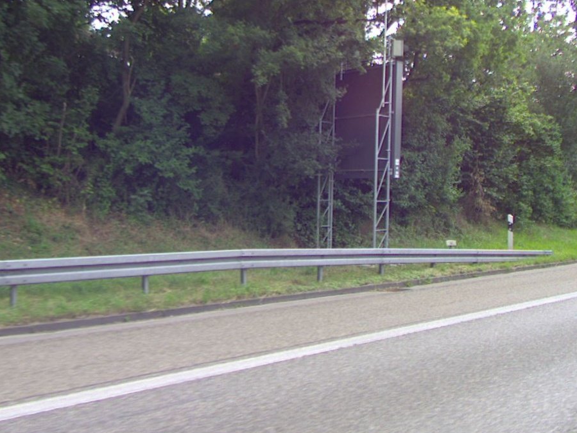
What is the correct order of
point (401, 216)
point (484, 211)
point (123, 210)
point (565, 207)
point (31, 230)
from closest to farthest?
point (31, 230)
point (123, 210)
point (401, 216)
point (484, 211)
point (565, 207)

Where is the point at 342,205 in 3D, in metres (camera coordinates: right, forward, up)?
(1.45, 17.71, 0.28)

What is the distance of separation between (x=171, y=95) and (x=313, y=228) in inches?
203

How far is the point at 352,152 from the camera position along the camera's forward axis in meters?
16.8

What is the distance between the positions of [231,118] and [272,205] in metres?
3.22

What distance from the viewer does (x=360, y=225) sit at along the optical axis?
1839 centimetres

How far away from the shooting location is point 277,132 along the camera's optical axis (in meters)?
16.9

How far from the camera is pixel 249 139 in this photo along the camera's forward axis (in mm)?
19727

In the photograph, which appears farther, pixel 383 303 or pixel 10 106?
pixel 10 106

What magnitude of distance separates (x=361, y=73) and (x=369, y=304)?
798 cm

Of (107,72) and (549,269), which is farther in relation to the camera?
(549,269)

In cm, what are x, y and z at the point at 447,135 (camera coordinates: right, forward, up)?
(561, 2335, 277)

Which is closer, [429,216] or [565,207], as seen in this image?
[429,216]

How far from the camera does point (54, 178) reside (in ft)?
42.6

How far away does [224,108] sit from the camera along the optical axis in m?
15.9

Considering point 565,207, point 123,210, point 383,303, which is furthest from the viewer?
point 565,207

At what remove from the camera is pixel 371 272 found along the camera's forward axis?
13.5 meters

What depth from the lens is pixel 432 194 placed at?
2100cm

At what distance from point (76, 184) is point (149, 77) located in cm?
295

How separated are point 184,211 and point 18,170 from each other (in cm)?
379

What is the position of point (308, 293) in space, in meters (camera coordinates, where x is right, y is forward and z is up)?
(0.33, 11.35, -1.30)

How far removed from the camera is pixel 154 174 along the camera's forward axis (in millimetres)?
14771

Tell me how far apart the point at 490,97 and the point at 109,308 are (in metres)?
19.7
